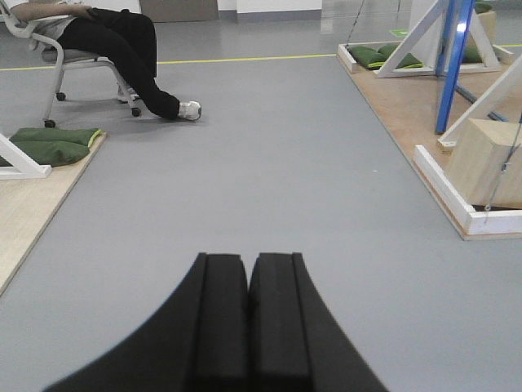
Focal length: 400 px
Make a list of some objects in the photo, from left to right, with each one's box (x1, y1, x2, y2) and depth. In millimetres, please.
- green sandbag: [0, 141, 90, 167]; 1929 mm
- wooden board: [0, 133, 106, 295]; 1673 mm
- white wooden frame: [0, 133, 52, 180]; 1839 mm
- gray office chair: [0, 0, 141, 127]; 2229 mm
- green sandbag: [10, 127, 101, 147]; 2130 mm
- wooden board: [338, 56, 522, 239]; 2366 mm
- green sandbag: [348, 46, 386, 69]; 2972 mm
- white wooden frame: [375, 0, 501, 78]; 2630 mm
- green sandbag: [378, 44, 423, 69]; 2912 mm
- white wooden frame: [414, 145, 522, 239]; 1380 mm
- blue metal pole: [436, 0, 475, 134]; 1939 mm
- white wooden frame: [438, 56, 522, 151]; 1809 mm
- wooden box: [445, 119, 522, 209]; 1401 mm

